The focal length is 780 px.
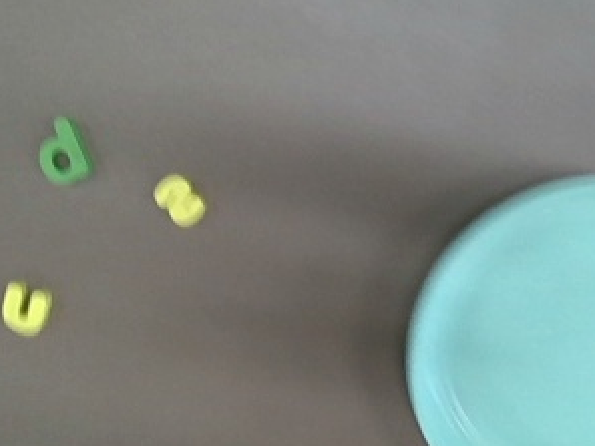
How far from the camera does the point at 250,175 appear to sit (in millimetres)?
418

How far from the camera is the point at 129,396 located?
0.453m

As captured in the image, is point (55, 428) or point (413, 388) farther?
point (55, 428)

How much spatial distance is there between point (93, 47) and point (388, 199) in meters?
0.172

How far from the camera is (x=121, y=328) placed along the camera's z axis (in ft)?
1.460

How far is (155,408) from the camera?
1.482 feet

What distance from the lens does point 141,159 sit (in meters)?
0.424

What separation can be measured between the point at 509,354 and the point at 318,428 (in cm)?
11.6

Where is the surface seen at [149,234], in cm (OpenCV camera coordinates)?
(-7.9, 0.6, 43.2)

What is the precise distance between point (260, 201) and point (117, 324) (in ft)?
0.356

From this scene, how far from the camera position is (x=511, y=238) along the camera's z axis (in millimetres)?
391

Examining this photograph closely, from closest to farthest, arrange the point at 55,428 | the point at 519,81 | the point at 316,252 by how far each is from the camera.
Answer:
the point at 519,81
the point at 316,252
the point at 55,428

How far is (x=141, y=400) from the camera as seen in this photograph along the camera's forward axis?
452 millimetres

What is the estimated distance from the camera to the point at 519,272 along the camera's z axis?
399mm

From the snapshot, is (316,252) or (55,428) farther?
(55,428)

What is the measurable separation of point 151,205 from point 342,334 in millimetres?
125

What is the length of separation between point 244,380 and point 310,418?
43mm

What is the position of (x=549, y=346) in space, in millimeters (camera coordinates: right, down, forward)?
(135, 66, 405)

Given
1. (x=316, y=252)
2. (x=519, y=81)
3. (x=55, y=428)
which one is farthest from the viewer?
(x=55, y=428)

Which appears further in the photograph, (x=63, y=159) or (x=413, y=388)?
(x=63, y=159)

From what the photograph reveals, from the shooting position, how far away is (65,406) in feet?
1.508

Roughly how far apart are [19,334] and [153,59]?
0.175 metres

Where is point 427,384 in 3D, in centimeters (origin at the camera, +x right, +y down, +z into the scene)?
(6.9, 8.6, 40.5)
